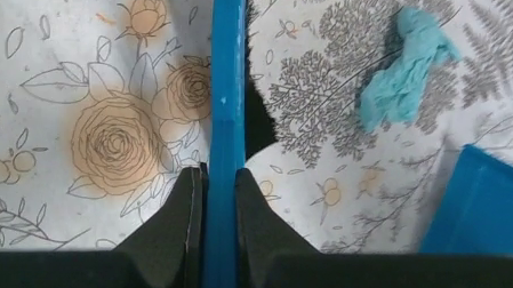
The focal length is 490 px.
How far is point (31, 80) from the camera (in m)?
0.191
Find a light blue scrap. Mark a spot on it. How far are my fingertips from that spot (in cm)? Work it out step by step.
Where the fingertips would meet: at (221, 173), depth ≈ 14.9 cm
Light blue scrap: at (392, 94), depth ≈ 27.3 cm
Forward = object depth - fingertip depth = 27.3 - 14.9 = 12.4 cm
Right of the fingertips ≈ 9.3 cm
Down from the fingertips ≈ -2.8 cm
Total distance = √(forward² + right² + down²) = √(12.4² + 9.3² + (-2.8)²) = 15.8 cm
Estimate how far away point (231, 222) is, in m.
0.111
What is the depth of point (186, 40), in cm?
22.3
